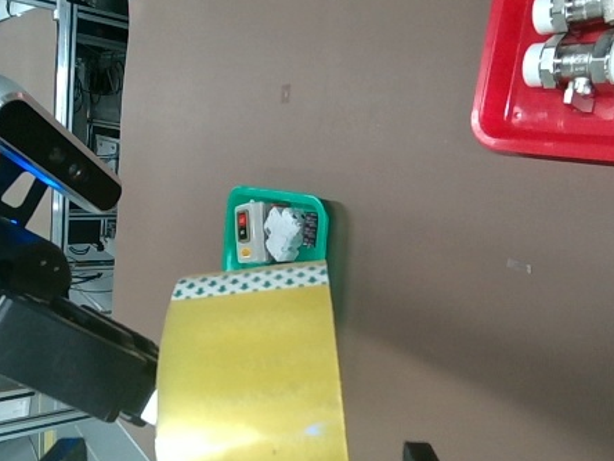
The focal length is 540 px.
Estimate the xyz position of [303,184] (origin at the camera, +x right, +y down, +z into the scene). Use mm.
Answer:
(-6, -72, 856)

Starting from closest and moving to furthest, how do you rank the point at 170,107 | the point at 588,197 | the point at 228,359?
the point at 228,359, the point at 588,197, the point at 170,107

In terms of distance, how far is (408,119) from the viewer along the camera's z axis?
0.70 m

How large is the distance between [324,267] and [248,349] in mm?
57

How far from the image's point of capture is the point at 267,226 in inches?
34.10

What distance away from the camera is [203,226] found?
1.09m

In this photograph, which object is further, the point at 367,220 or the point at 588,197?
the point at 367,220

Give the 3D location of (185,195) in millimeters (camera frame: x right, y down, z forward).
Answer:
(-261, -74, 1150)

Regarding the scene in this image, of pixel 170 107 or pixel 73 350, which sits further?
pixel 170 107

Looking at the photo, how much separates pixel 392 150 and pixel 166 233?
2.212 feet

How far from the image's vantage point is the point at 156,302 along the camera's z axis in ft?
4.18

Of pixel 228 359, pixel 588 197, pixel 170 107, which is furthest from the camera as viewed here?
pixel 170 107

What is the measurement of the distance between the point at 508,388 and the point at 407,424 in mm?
162

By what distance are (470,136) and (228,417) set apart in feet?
1.80

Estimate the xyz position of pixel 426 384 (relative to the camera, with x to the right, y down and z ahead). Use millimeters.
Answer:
(152, 196, 677)

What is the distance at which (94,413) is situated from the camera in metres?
0.24

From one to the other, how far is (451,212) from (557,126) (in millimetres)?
152

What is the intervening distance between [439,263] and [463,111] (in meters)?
0.18

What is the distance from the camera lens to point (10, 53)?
2.32m

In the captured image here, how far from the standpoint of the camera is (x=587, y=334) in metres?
0.53

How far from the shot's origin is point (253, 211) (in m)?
0.88

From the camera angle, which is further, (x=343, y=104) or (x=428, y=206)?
(x=343, y=104)

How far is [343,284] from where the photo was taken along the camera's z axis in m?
0.79
